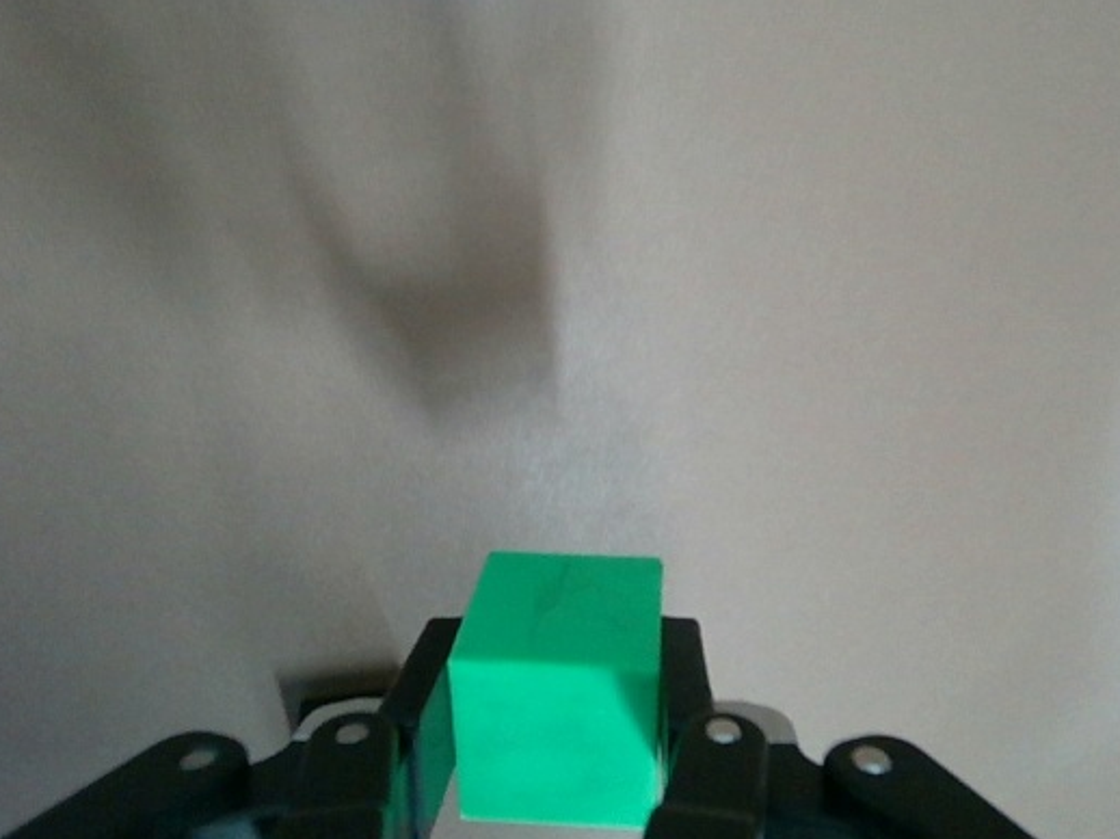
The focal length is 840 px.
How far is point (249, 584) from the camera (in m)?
0.241
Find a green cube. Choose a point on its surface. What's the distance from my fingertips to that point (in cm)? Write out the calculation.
Where the fingertips would meet: at (561, 702), depth ≈ 16.4 cm
Green cube: at (558, 690), depth ≈ 12.8 cm
Ahead = object depth − fingertip depth = 12.8 − 16.4 = -3.6 cm
Right of the fingertips ≈ 0.2 cm
Down from the fingertips ≈ -1.6 cm
Distance = √(ahead² + right² + down²) = √((-3.6)² + 0.2² + (-1.6)²) = 3.9 cm
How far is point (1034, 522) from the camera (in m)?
0.282
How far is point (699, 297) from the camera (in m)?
0.224
